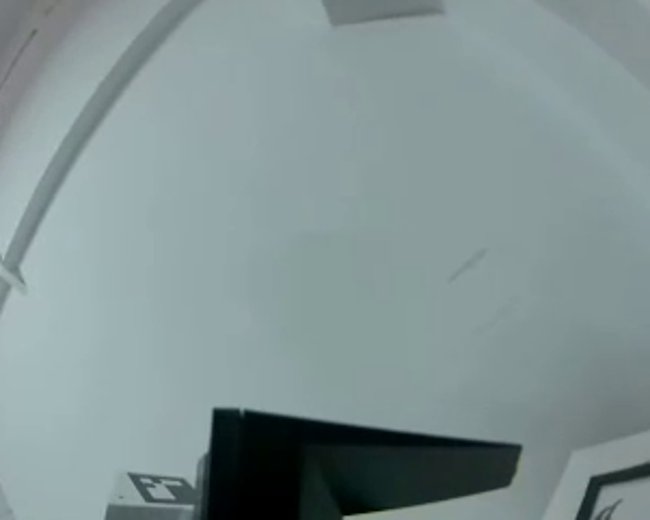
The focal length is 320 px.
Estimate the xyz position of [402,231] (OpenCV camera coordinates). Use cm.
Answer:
(13.5, -5.1, 59.3)

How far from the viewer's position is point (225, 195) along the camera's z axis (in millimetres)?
713

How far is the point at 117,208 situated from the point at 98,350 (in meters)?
0.406

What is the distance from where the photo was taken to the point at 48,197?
36.85 inches

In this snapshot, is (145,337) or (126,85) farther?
(126,85)

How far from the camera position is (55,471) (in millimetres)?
720

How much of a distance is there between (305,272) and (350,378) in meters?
0.214

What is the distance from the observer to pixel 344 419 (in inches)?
21.24

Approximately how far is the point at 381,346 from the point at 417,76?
0.528 meters

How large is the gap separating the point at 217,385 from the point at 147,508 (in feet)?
1.674

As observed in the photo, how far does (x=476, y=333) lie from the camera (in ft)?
1.710

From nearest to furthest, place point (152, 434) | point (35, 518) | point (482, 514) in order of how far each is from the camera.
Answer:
point (482, 514) → point (152, 434) → point (35, 518)

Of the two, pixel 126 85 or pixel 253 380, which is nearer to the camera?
pixel 253 380

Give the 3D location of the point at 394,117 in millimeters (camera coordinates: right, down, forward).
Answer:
(134, -274, 647)

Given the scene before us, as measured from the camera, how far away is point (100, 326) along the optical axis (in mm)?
753

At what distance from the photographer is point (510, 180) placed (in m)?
0.564

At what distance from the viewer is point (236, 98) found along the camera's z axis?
2.518 feet

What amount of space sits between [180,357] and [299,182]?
17.93 inches

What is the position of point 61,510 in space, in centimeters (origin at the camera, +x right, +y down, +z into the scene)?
(-93.5, 84.2, 68.2)

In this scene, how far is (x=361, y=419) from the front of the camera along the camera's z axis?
1.748ft

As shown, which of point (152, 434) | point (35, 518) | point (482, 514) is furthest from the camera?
point (35, 518)

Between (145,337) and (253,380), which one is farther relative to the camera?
(145,337)

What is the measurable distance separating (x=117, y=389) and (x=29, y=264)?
684 mm
